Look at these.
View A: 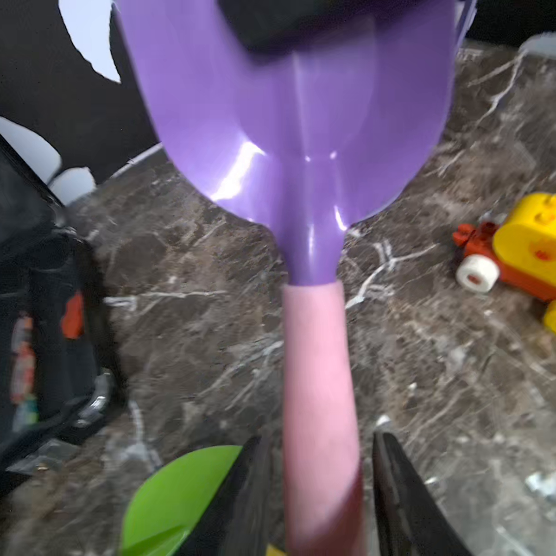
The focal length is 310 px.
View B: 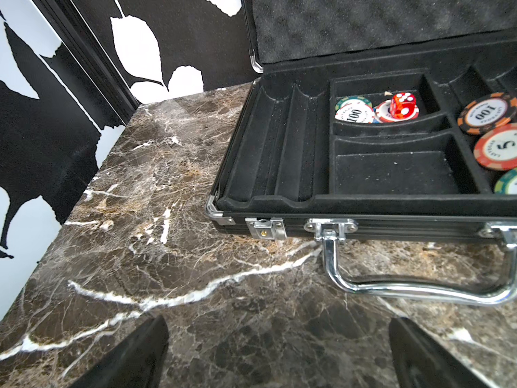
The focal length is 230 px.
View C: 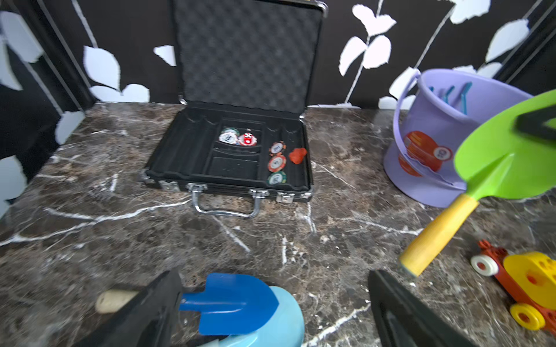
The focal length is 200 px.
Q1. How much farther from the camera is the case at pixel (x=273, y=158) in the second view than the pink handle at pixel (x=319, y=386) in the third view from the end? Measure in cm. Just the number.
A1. 15.4

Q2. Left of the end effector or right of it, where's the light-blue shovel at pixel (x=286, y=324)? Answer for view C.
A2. right

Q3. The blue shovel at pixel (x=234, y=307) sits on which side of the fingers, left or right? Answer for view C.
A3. left

